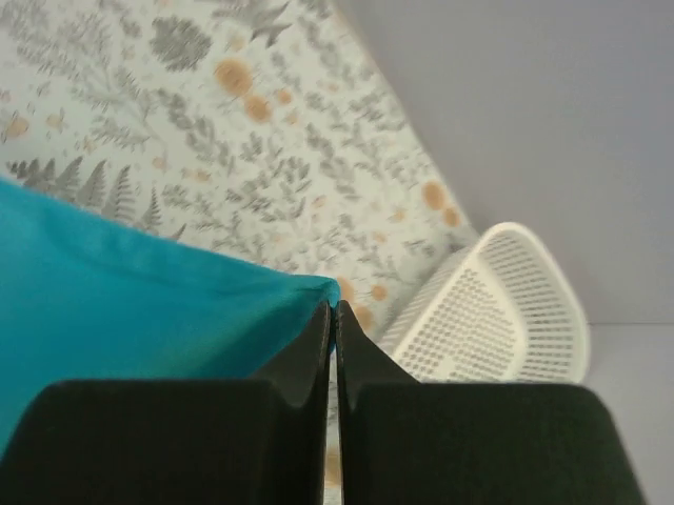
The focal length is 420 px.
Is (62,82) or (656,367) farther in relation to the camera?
(656,367)

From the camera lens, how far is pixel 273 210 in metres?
0.467

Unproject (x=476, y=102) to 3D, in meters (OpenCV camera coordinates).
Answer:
(0.171, -0.190, 0.504)

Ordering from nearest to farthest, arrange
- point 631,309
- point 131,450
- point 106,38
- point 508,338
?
point 131,450 → point 106,38 → point 631,309 → point 508,338

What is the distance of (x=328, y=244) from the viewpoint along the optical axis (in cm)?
49.7

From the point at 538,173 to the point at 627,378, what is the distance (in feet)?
0.887

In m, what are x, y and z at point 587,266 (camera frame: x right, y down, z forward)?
(0.330, 0.013, 0.543)

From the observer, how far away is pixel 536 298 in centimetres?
57.1

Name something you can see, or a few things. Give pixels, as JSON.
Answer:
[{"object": "cloth", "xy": [158, 295]}]

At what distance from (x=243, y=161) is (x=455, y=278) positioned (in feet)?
0.888

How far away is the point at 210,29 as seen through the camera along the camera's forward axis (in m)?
0.461

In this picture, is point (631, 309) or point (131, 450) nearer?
point (131, 450)

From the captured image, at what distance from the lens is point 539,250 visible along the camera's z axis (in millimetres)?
534

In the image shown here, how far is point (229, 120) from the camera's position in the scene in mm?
456

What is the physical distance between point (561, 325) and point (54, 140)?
63.0 cm

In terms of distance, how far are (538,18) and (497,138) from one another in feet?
0.456

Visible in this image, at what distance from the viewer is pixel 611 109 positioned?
1.360 feet

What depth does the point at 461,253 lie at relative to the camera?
519 millimetres
